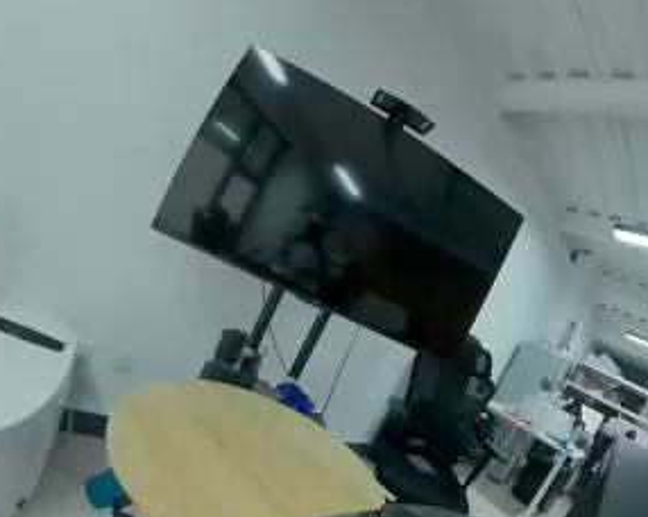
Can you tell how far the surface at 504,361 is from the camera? approximately 2.74 metres
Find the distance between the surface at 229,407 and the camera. approximately 0.72 metres
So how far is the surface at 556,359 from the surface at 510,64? approximately 2.37 metres
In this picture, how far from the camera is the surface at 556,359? approximately 2.49 metres
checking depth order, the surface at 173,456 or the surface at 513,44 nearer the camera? the surface at 173,456
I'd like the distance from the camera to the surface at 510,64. approximately 1.81 metres
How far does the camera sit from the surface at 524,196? approximately 2.35 metres
